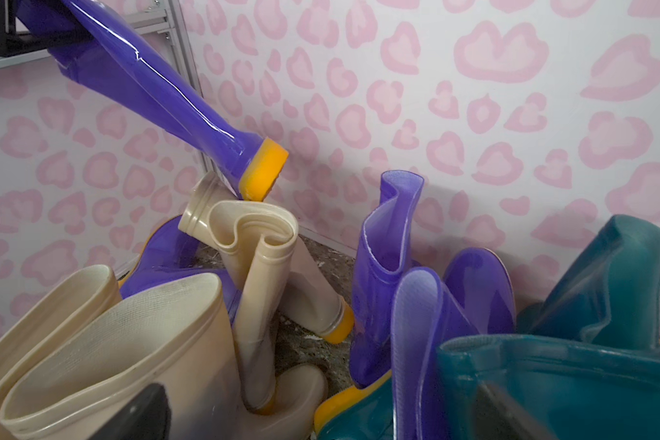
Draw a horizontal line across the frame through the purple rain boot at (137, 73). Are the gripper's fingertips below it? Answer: Yes
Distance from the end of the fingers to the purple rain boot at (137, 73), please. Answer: About 30.1 centimetres
